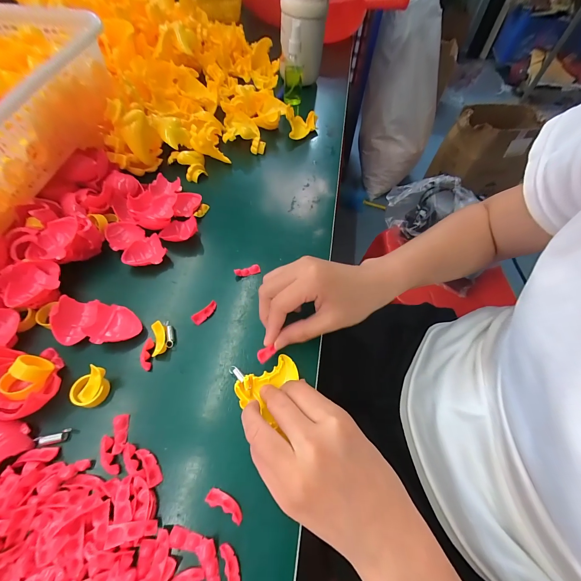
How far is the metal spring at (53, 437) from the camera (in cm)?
20.7
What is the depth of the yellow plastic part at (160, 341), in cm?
25.5
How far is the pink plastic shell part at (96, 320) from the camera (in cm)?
25.0
